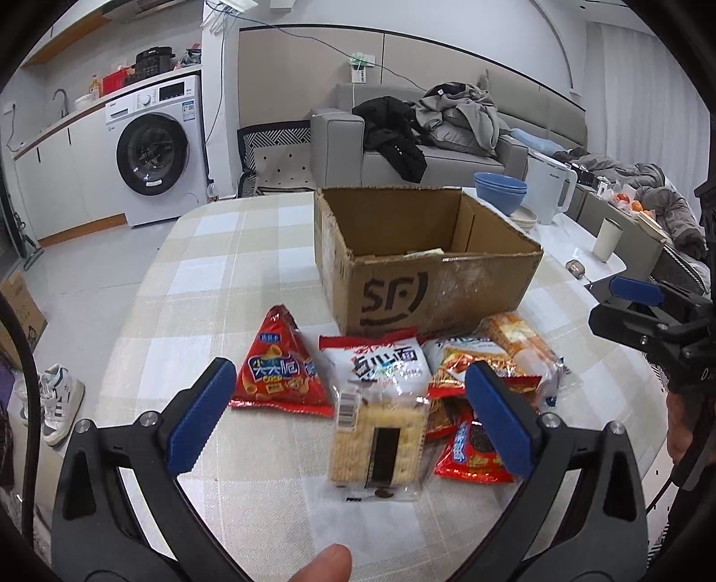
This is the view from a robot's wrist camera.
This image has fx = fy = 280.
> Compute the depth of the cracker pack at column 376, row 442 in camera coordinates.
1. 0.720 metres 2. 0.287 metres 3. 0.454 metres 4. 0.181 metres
4.
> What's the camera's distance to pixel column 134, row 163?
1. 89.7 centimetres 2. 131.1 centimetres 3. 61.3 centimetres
2.
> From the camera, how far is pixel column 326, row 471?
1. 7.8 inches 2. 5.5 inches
1.
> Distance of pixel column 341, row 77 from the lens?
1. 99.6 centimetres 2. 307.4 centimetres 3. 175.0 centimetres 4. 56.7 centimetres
3.
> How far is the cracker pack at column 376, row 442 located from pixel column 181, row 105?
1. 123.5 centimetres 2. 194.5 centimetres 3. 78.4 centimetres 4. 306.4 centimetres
2.
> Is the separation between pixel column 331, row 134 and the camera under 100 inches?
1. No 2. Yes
2.
